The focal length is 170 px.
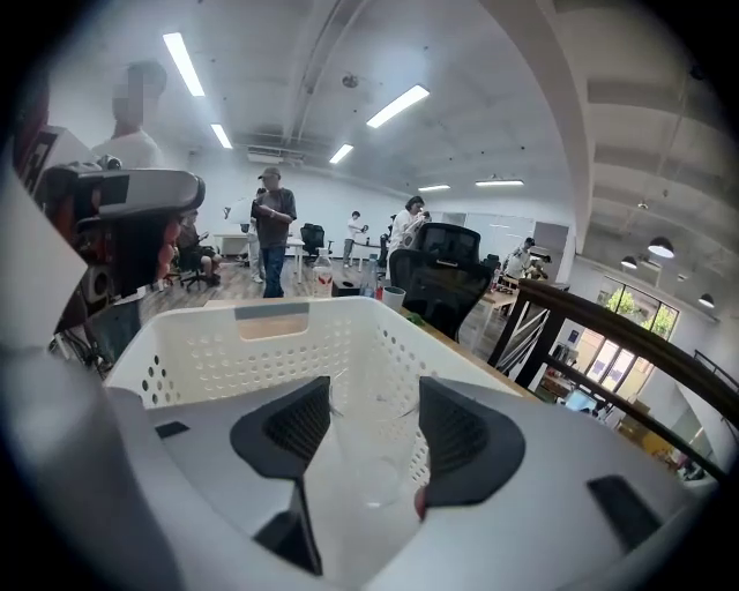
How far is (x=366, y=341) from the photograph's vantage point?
24.4 cm

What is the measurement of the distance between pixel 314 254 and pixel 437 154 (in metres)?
4.652

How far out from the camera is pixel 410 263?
0.809 m

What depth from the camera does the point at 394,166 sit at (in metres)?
5.206

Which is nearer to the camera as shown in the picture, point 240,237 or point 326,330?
point 326,330

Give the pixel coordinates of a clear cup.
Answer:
(372,456)

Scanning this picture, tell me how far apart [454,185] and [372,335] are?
23.312 ft

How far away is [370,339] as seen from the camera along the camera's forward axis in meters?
0.241

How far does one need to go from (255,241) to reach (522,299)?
11.594 ft

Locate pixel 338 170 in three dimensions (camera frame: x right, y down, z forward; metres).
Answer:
(-1.091, -3.814, 4.704)

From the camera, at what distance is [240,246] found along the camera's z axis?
169.14 inches

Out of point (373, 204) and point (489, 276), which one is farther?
point (373, 204)

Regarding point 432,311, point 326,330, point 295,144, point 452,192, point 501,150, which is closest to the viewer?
point 326,330

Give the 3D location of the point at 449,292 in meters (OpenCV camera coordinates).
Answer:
(0.367, -0.003, 0.810)

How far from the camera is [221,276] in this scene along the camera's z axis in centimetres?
278.9

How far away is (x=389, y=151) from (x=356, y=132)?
1.249 m

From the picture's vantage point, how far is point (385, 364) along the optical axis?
215mm

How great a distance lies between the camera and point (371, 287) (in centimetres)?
64.4
